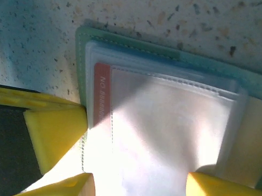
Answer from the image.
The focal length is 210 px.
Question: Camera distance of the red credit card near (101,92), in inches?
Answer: 4.3 inches

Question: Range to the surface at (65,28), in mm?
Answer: 124 millimeters

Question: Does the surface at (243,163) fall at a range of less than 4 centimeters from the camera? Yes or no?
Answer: No

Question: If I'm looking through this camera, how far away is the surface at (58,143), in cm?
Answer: 11.0 centimeters

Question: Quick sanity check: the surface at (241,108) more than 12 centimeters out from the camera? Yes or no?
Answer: No

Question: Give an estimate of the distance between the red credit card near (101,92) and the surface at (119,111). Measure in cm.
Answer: 1.4 centimeters

